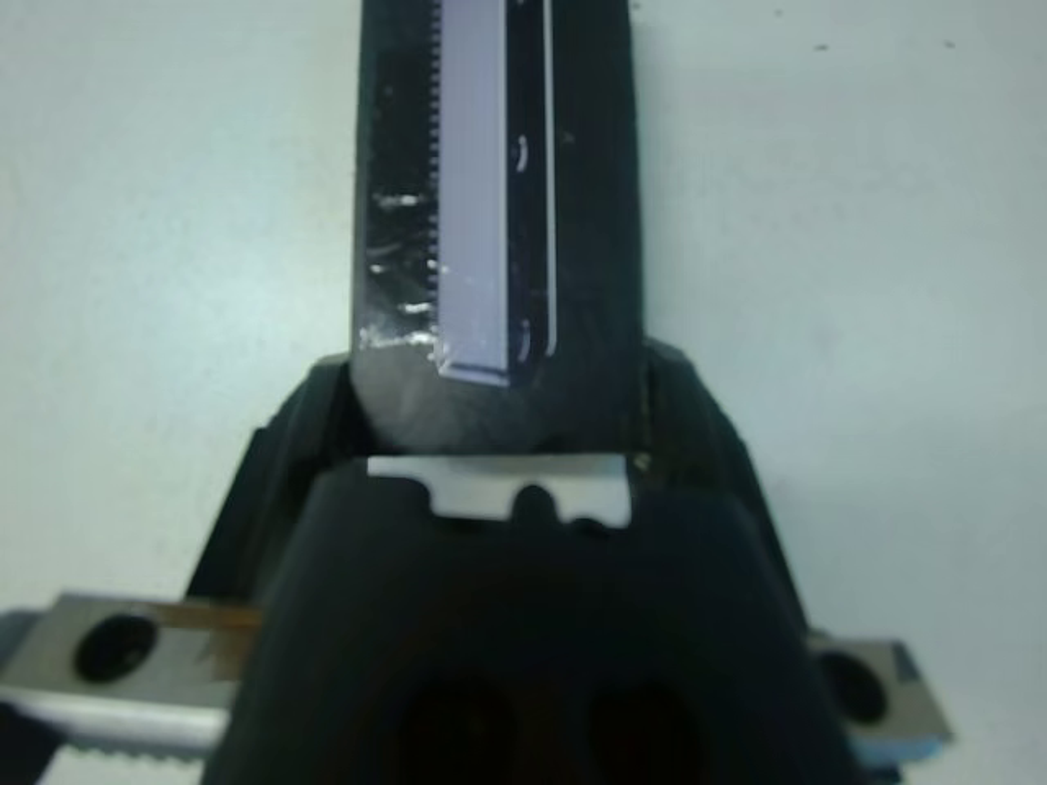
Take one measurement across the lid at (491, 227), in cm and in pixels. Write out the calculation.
True span ≈ 5.8 cm
Endpoints: (357, 227), (638, 227)
Apparent span = 638 - 357 = 281 px
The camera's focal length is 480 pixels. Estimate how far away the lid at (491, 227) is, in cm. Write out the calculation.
Depth = focal length * true span / apparent span = 480 * 5.8 / 281 = 9.9 cm
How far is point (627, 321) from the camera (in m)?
0.097
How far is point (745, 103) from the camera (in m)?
0.135
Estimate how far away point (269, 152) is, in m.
0.130
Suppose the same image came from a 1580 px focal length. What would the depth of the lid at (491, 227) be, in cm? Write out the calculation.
Depth = focal length * true span / apparent span = 1580 * 5.8 / 281 = 32.6 cm
